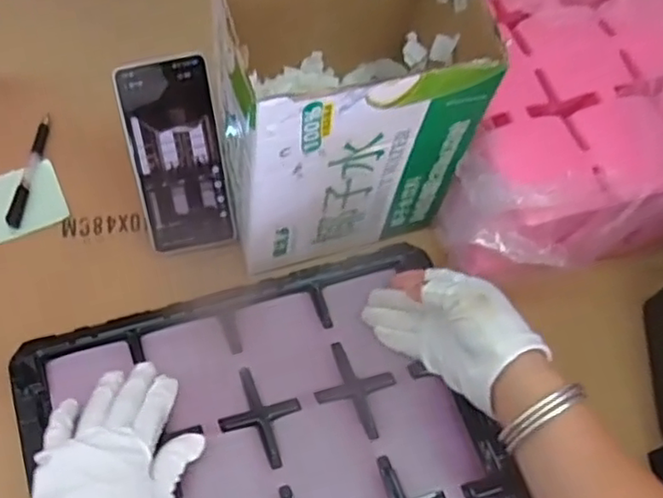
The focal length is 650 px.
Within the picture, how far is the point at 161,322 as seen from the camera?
21.13 inches

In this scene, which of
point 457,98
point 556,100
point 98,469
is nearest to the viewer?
point 98,469

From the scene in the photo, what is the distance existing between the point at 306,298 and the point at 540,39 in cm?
30.5

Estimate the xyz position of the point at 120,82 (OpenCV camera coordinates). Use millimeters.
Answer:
(-173, -132, 525)

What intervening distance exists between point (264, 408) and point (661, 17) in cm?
50.5

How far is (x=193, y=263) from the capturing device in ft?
1.951

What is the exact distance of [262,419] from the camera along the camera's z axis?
0.499 m

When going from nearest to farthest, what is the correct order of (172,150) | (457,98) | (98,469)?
1. (98,469)
2. (457,98)
3. (172,150)

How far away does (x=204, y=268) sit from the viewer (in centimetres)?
59.1

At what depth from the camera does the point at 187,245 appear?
1.933ft

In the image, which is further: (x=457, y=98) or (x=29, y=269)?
(x=29, y=269)

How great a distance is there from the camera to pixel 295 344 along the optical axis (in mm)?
548

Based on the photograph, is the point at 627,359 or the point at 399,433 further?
the point at 627,359

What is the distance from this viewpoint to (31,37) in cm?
77.8

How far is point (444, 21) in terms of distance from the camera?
1.865 feet

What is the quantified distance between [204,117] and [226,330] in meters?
0.180

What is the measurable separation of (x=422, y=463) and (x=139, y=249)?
1.048 feet

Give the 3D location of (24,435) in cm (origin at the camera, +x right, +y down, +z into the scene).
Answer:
(-24.9, 14.9, 47.4)

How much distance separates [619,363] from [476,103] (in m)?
0.281

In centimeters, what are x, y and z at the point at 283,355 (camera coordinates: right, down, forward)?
(-4.4, 9.2, 54.1)

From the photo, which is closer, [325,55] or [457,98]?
[457,98]

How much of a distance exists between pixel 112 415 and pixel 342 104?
10.93 inches

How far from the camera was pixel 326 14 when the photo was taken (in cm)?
57.0
